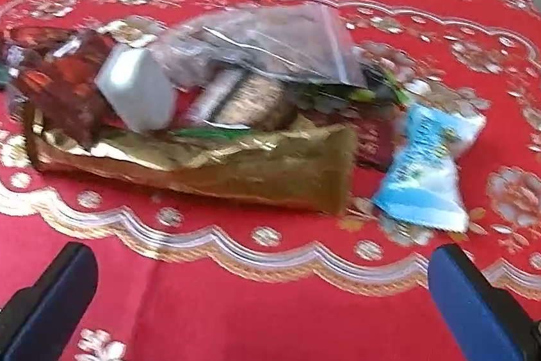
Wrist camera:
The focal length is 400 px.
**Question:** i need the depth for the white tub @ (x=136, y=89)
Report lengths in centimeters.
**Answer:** 19.8

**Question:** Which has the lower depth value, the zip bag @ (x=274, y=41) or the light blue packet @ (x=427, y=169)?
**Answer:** light blue packet

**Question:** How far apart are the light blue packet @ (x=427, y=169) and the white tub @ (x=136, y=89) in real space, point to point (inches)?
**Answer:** 6.1

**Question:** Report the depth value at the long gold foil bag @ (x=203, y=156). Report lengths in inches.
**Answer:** 7.1

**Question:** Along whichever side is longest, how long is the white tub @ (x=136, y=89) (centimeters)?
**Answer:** 5.2

